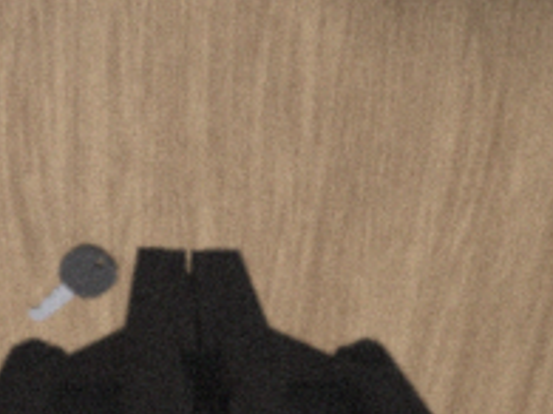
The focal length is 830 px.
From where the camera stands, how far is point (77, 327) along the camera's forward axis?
1.162 ft

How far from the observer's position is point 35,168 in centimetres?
32.0

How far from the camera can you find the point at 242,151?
0.326 meters

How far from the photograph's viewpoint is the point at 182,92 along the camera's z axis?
0.313 meters
